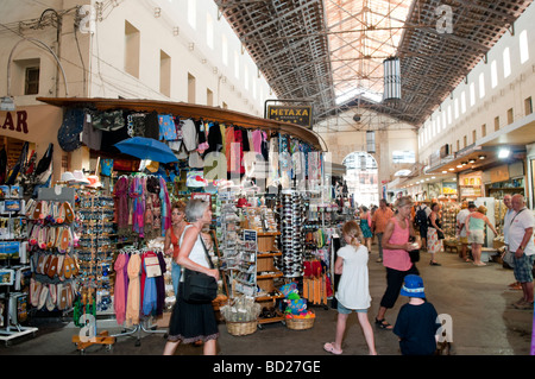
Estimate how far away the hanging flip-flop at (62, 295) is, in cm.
513.7
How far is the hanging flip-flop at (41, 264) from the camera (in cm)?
515.2
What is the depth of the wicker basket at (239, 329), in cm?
448.8
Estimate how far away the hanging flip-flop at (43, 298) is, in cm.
511.1
